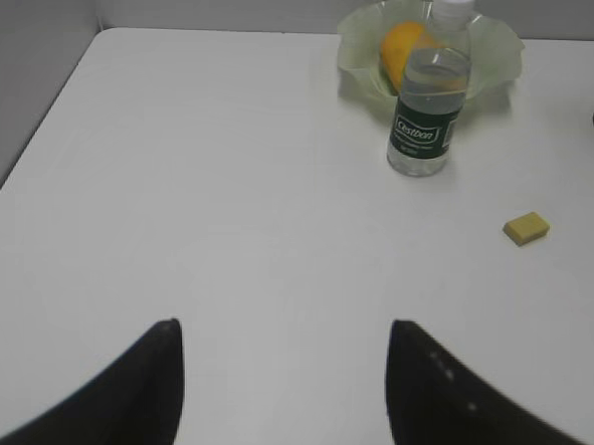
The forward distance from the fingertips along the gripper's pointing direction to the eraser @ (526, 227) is 30.4 cm.
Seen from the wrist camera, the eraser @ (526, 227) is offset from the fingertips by 21.7 cm right.
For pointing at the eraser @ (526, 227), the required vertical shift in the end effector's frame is down.
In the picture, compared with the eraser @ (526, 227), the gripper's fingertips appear lower.
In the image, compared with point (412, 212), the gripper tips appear lower.
